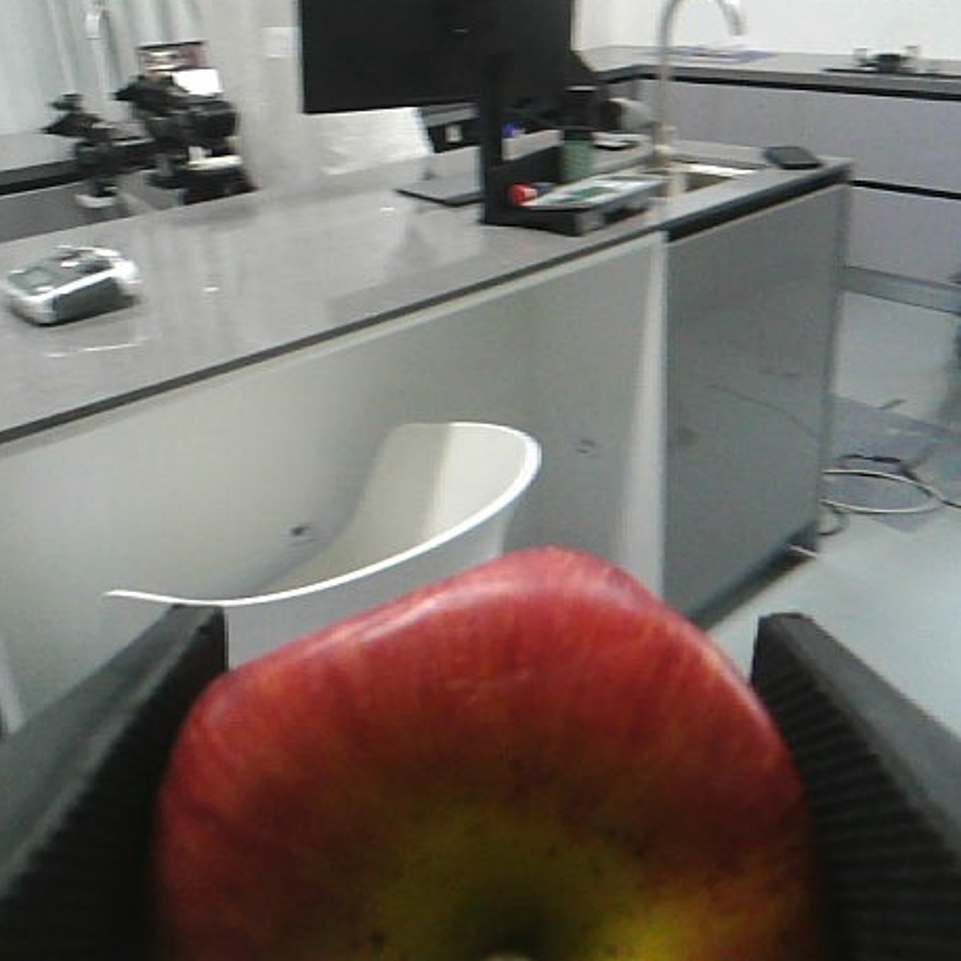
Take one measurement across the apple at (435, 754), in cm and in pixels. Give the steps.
Real size ≈ 5.7 cm
Opposite edges: (173, 754), (785, 754)
Size in pixels = 785 − 173 = 612 px
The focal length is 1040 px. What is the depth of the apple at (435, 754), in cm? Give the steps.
Depth = focal length × real size ÷ size in pixels = 1040 × 5.7 ÷ 612 = 9.7 cm
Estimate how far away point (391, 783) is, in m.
0.091
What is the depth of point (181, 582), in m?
1.413
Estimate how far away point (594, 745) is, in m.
0.092
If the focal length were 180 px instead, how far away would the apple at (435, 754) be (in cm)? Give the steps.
Depth = focal length × real size ÷ size in pixels = 180 × 5.7 ÷ 612 = 1.7 cm
